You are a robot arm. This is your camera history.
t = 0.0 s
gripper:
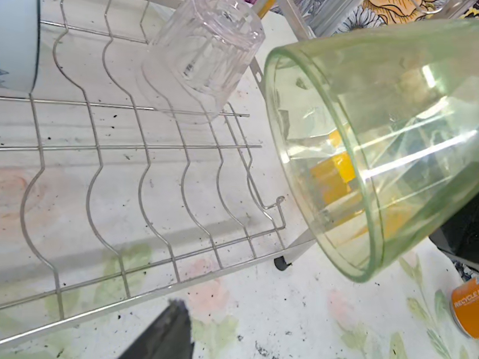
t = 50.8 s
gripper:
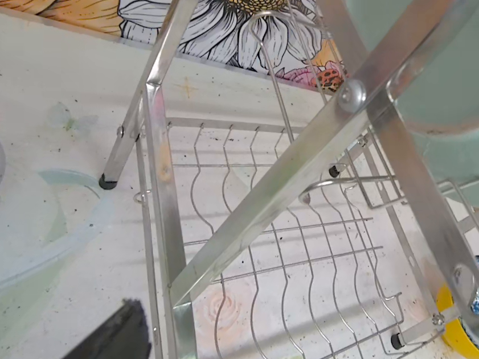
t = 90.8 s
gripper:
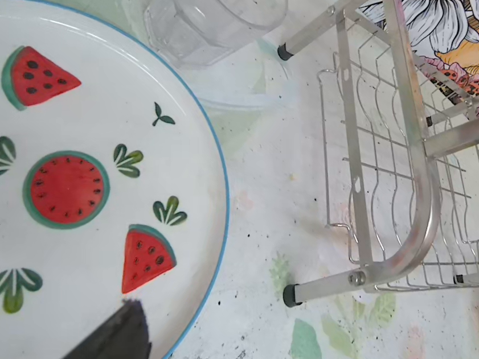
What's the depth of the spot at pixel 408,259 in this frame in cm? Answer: The spot at pixel 408,259 sits 22.6 cm from the camera.
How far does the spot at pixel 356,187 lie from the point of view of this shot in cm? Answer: Looking through the camera, the spot at pixel 356,187 is about 29.4 cm away.
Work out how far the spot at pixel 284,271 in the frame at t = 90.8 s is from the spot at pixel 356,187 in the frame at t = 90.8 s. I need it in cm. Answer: A straight line from the spot at pixel 284,271 in the frame at t = 90.8 s to the spot at pixel 356,187 in the frame at t = 90.8 s would be 9.6 cm long.
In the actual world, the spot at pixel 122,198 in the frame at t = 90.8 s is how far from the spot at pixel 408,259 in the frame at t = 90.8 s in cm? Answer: From the spot at pixel 122,198 in the frame at t = 90.8 s to the spot at pixel 408,259 in the frame at t = 90.8 s it is 17.5 cm.
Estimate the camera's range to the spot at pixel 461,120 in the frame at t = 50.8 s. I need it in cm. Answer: The camera depth at the spot at pixel 461,120 in the frame at t = 50.8 s is 13.4 cm.
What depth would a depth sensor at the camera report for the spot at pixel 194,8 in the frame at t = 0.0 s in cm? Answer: The camera is separated from the spot at pixel 194,8 in the frame at t = 0.0 s by 29.8 cm.
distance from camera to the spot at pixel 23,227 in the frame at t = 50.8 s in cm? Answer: The camera's distance to the spot at pixel 23,227 in the frame at t = 50.8 s comes out to 39.1 cm.
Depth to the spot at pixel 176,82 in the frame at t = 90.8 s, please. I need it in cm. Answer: Measured from the camera, the spot at pixel 176,82 in the frame at t = 90.8 s is 29.0 cm away.
